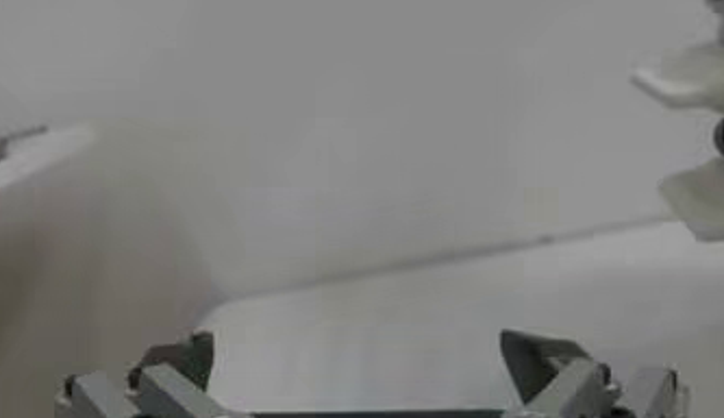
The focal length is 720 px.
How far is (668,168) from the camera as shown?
665 mm

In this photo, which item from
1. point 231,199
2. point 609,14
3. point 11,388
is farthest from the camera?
point 11,388

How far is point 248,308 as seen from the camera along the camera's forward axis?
0.685m

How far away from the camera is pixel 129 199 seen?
712 millimetres

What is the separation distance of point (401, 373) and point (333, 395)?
0.050m

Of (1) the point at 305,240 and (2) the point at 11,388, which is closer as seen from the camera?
(1) the point at 305,240

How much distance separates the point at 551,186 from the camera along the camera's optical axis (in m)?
0.678

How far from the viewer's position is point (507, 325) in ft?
1.789

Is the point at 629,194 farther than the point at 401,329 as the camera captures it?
Yes

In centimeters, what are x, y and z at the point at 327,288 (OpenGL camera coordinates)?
(-3.5, -7.6, -69.5)

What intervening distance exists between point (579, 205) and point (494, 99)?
12.9 centimetres

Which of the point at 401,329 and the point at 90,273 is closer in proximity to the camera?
the point at 401,329

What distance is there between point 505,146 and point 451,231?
0.096 meters

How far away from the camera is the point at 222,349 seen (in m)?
0.603

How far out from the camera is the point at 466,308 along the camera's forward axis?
0.589 meters

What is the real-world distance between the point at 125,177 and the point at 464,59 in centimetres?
35.1

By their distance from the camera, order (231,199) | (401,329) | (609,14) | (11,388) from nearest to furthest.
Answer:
(401,329), (609,14), (231,199), (11,388)

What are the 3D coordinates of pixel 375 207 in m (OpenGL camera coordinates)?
(0.012, 0.001, -0.697)

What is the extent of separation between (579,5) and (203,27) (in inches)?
13.44

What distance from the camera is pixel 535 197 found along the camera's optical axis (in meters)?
0.683

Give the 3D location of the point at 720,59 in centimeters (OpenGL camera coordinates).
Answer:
(15.5, 6.5, -31.4)

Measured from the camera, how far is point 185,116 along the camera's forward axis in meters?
0.684

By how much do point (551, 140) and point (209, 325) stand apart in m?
0.359
